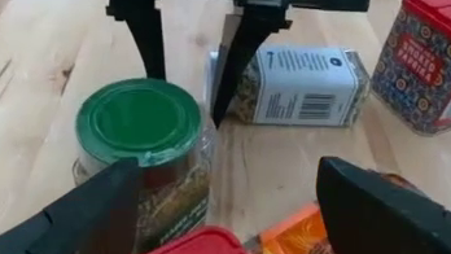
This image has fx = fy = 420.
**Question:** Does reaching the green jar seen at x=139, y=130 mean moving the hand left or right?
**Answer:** Confirmed: left.

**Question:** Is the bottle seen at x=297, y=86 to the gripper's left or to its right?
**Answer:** My answer: right.

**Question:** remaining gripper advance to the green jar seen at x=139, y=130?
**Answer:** Approx. 3.6 centimeters.

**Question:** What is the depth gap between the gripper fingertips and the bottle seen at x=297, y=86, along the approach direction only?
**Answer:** Roughly 16.6 centimeters ahead of the tips.

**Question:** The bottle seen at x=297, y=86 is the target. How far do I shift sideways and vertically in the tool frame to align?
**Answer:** It's 5.8 centimeters to the right and 2.8 centimeters down.

